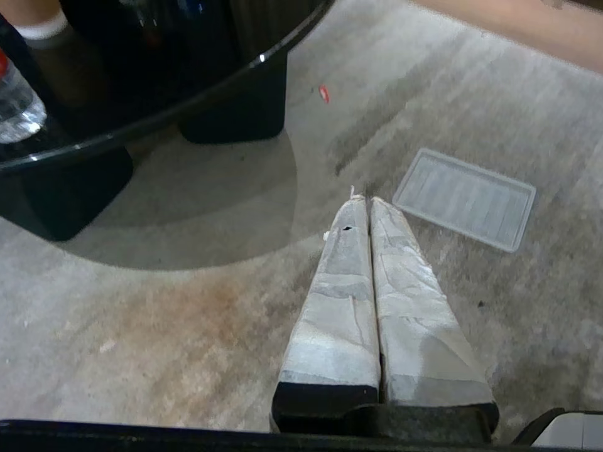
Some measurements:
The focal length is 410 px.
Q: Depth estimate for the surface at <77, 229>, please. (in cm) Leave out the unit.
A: 89.0
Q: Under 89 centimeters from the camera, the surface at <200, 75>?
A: yes
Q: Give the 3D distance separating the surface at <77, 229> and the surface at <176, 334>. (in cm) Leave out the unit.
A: 34.0
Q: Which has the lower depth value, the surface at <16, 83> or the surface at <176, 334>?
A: surface at <16, 83>
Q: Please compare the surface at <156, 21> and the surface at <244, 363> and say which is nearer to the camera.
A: surface at <156, 21>
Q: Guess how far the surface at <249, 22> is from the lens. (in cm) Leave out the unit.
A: 50.7
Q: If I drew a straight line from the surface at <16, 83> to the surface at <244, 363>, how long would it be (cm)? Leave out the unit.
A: 51.5
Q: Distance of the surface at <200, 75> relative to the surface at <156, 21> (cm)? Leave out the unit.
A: 14.0
